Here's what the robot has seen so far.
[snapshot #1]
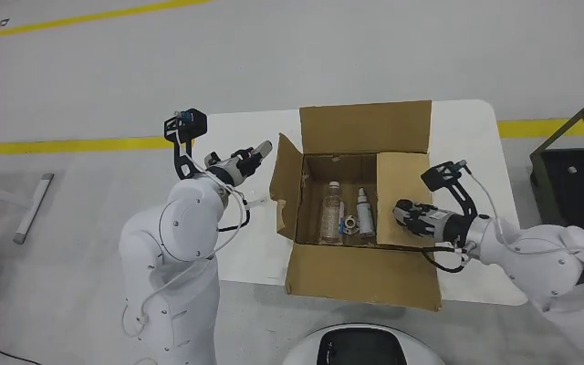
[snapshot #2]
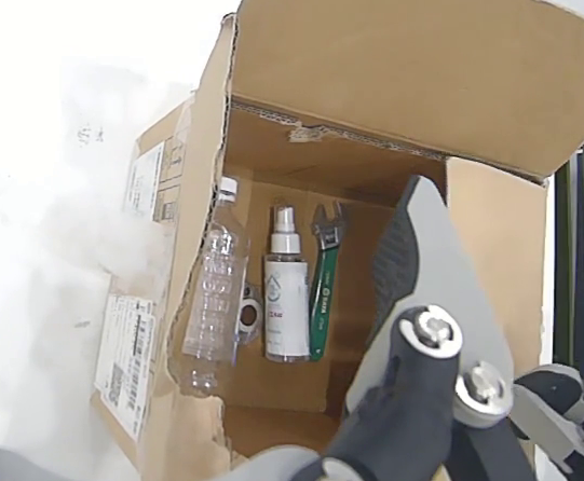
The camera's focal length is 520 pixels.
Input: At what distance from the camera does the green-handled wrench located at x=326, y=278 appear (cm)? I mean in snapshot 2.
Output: 54.7
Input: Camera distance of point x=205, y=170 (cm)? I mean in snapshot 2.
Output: 21.1
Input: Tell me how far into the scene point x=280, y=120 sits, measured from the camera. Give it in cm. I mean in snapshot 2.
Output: 35.9
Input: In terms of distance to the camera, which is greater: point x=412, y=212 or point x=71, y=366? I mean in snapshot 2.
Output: point x=71, y=366
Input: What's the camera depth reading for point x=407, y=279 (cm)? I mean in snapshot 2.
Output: 10.8
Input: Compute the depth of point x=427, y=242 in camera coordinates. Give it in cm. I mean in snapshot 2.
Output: 11.2
